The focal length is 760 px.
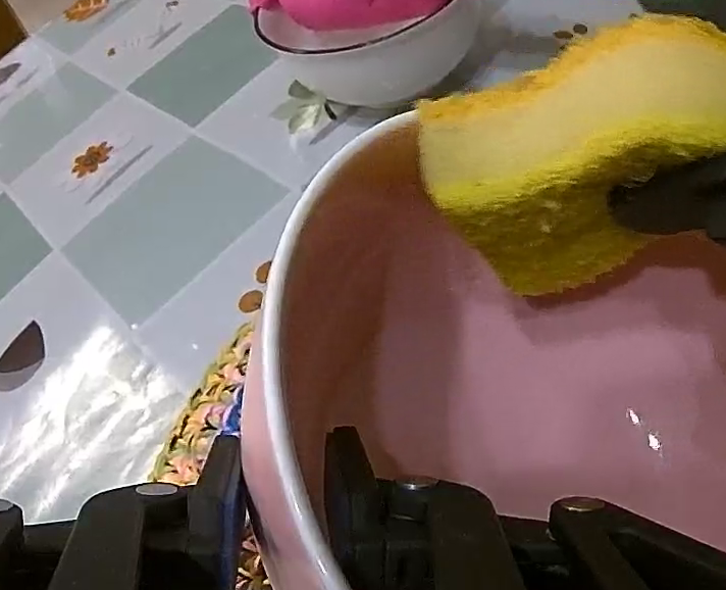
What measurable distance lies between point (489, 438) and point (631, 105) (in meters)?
0.095

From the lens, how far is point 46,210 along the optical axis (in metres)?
0.426

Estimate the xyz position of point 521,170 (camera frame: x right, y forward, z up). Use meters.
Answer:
(0.032, 0.151, 0.025)

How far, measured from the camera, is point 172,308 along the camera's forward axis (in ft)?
1.117

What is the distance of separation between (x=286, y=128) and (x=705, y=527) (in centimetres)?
29.3

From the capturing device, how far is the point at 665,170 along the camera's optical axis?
143mm

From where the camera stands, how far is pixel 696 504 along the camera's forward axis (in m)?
0.185

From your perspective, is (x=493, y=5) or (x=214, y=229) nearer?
(x=214, y=229)

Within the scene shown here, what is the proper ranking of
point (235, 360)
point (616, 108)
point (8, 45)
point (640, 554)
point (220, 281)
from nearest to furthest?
1. point (640, 554)
2. point (616, 108)
3. point (235, 360)
4. point (220, 281)
5. point (8, 45)

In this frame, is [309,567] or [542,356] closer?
[309,567]

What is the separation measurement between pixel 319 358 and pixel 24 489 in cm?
20.9

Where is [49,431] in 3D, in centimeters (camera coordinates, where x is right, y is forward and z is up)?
(-13.9, 31.8, -6.2)

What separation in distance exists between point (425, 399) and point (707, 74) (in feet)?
0.331

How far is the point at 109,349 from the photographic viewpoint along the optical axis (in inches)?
13.29

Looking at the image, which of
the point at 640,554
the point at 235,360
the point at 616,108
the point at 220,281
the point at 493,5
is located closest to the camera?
the point at 640,554

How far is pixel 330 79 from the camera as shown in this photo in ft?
1.115

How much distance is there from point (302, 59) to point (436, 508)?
267mm

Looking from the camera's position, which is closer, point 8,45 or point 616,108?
point 616,108

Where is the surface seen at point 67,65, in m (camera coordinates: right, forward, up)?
(-0.223, 0.535, 0.175)

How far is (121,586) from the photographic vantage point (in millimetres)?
74

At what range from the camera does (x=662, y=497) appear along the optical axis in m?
0.191

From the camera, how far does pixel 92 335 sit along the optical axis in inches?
13.61

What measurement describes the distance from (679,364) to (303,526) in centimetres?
13.9
